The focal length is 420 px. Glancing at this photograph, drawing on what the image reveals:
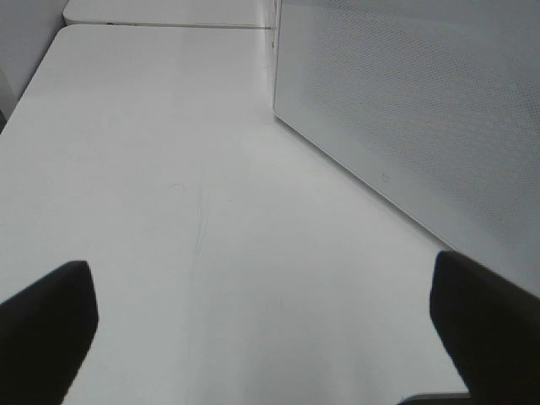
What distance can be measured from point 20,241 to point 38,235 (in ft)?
0.054

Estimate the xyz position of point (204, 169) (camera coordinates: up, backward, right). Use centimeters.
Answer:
(1.8, -49.0, -7.5)

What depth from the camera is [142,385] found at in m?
0.335

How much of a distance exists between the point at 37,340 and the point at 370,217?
1.283 feet

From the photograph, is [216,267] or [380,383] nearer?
[380,383]

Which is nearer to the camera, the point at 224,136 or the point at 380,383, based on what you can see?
the point at 380,383

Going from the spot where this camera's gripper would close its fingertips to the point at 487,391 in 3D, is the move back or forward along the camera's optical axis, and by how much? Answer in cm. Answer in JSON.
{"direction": "back", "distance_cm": 2.3}

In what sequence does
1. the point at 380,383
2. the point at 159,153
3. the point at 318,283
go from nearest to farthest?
the point at 380,383
the point at 318,283
the point at 159,153

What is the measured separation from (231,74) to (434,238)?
0.361m

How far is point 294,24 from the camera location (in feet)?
1.432

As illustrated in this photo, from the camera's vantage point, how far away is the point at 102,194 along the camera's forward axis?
0.461 meters

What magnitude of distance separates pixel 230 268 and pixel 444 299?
30.6cm

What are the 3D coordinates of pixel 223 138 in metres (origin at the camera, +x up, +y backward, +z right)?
(0.057, -0.524, -0.057)

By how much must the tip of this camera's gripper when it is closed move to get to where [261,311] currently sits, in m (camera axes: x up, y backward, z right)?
(-0.084, -0.257, -0.007)

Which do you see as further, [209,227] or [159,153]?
[159,153]

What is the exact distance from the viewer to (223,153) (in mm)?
508

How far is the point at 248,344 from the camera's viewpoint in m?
0.358

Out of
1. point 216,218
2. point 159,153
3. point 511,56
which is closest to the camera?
point 511,56

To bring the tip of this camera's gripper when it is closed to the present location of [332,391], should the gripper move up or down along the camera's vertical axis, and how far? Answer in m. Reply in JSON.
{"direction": "down", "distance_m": 0.134}

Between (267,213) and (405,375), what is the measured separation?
0.199 m

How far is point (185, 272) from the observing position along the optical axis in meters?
0.401

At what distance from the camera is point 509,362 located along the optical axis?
0.291ft

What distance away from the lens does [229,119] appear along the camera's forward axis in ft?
1.799

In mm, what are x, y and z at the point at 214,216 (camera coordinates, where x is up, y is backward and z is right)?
(-35, -446, -58)

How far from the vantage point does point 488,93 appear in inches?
11.75

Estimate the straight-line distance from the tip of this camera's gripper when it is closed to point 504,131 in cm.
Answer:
25.6

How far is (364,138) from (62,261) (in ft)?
1.053
